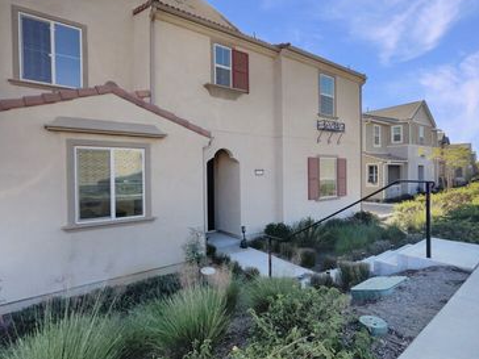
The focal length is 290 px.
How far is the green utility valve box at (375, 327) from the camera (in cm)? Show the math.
Edges: (360, 316), (387, 333)
Physical size ~ 36.3 cm
Size in the image = sqrt((387 - 360)**2 + (333 - 316)**2) = 32 px
Distance = focal length * physical size / size in the image = 290 * 36.3 / 32 = 329.0 cm
